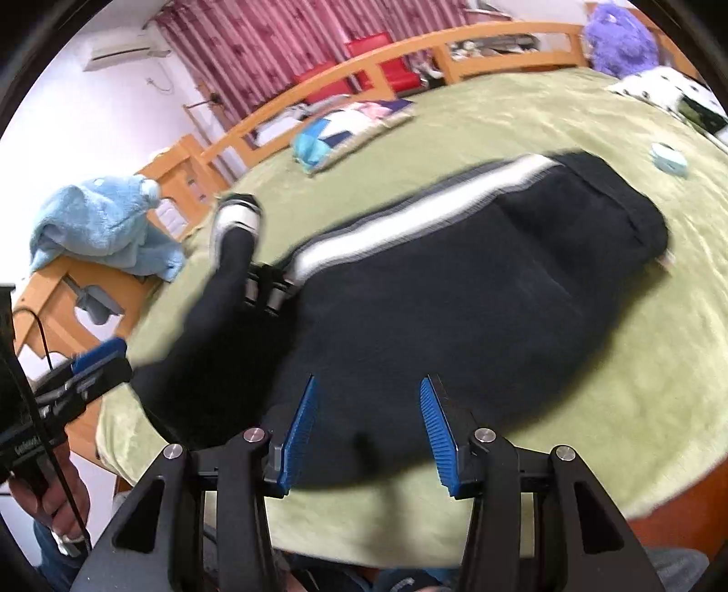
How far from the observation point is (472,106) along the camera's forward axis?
0.578 meters

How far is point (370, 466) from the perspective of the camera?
0.544ft

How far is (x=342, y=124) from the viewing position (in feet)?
2.039

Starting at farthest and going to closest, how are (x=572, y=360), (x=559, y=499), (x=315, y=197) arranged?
(x=315, y=197) → (x=572, y=360) → (x=559, y=499)

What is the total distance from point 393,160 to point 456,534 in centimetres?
56.9

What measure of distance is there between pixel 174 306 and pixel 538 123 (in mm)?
890

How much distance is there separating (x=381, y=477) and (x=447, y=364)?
0.089 metres

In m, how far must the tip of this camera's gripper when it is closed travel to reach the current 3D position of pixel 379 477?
0.083

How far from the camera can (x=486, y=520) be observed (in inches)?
1.75

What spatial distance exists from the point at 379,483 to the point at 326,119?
833 millimetres

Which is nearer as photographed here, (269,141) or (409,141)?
(409,141)

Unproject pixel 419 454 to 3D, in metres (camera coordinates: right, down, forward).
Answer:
(0.031, 0.091, 0.159)

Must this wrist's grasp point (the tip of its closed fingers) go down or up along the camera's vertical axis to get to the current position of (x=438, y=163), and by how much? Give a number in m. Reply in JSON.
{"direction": "up", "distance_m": 0.283}

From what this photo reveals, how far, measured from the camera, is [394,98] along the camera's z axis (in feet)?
2.843

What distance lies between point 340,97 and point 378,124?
51.91 inches

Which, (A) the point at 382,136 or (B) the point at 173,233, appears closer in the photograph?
(A) the point at 382,136

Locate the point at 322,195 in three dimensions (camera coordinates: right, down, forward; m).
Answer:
(-0.095, -0.233, 0.528)

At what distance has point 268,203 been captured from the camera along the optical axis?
2.229ft

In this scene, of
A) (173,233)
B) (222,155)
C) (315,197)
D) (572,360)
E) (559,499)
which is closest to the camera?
(559,499)

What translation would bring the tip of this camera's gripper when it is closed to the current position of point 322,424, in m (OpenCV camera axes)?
(-0.035, 0.045, 0.058)

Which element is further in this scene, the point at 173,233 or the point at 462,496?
the point at 173,233

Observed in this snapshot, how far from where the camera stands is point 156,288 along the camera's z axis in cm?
75.2

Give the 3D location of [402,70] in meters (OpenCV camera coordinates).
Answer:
(0.247, -1.809, 1.538)

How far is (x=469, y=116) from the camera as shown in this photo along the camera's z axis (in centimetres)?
52.9

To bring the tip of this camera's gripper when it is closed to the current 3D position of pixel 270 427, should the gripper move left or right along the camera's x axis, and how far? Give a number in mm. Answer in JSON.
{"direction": "left", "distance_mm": 33}

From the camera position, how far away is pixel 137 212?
55.4cm

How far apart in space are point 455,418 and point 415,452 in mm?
89
